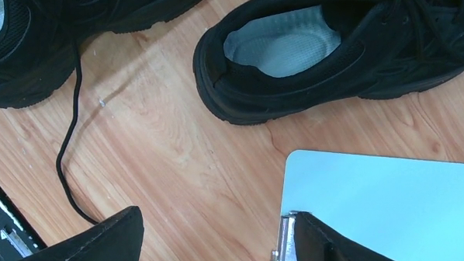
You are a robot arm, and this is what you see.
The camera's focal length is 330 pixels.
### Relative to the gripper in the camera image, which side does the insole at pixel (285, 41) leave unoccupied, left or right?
Left.

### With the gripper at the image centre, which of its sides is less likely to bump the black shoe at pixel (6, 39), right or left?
Right.

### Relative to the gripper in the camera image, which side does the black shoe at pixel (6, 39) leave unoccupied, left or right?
Right.

